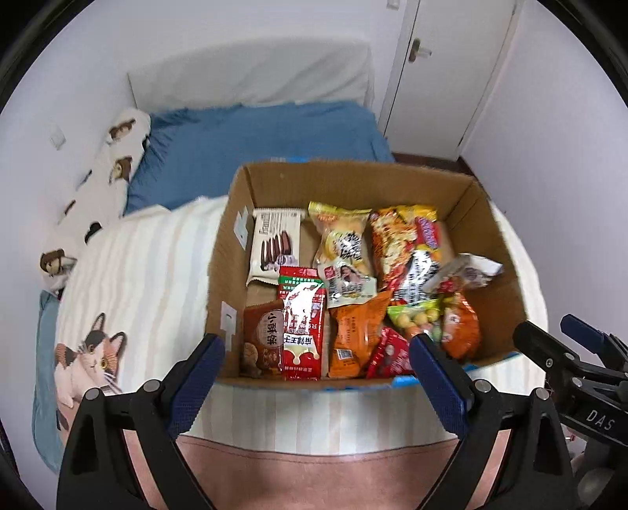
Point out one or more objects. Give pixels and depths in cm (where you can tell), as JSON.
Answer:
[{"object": "open cardboard box", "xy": [353, 181], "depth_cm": 30.0}, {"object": "yellow bag", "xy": [345, 239], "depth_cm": 30.0}, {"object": "bed", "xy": [118, 255], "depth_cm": 29.9}, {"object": "red sachet", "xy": [302, 326], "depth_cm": 27.1}, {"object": "white cookie pack", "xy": [277, 243], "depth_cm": 30.7}, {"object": "cat-print pillow", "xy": [114, 165]}]

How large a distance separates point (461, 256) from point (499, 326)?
0.12m

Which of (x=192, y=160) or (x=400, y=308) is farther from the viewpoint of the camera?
(x=192, y=160)

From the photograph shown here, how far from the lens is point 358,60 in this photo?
101.5 centimetres

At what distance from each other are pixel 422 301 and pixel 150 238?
408mm

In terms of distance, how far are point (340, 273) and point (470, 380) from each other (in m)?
0.22

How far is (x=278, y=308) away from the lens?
269mm

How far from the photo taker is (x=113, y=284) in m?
0.28

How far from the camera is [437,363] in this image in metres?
0.08

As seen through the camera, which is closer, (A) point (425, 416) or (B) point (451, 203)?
(A) point (425, 416)

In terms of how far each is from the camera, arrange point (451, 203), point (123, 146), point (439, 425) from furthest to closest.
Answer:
1. point (123, 146)
2. point (451, 203)
3. point (439, 425)

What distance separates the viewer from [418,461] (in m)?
0.21

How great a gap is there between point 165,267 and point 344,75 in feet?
4.73

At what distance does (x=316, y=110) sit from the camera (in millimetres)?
1144

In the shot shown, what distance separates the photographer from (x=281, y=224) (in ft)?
1.05

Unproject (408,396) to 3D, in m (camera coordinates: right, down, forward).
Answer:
(0.118, 0.166, 0.258)

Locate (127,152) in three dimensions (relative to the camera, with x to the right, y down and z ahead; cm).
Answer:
(-89.3, -54.2, 79.7)

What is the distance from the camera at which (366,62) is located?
102.5cm
